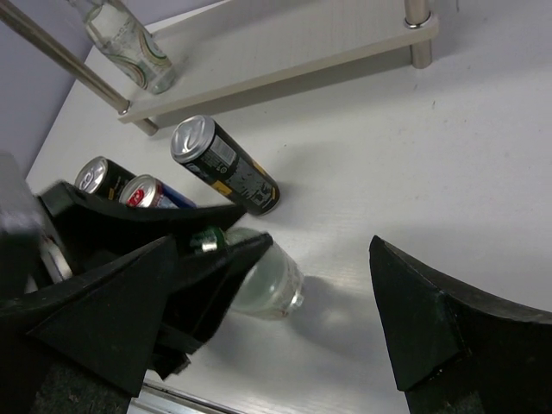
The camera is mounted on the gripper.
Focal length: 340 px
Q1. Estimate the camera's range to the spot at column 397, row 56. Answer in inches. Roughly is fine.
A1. approx. 18 inches

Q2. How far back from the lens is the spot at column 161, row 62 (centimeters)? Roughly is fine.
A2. approx. 50 centimeters

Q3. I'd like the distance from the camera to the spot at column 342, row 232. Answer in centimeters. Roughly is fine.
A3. approx. 38 centimeters

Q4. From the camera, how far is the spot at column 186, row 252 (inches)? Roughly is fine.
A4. approx. 8 inches

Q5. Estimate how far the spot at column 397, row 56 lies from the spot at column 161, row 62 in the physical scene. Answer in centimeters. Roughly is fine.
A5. approx. 34 centimeters

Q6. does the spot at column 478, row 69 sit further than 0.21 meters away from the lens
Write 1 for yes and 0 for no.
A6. 1

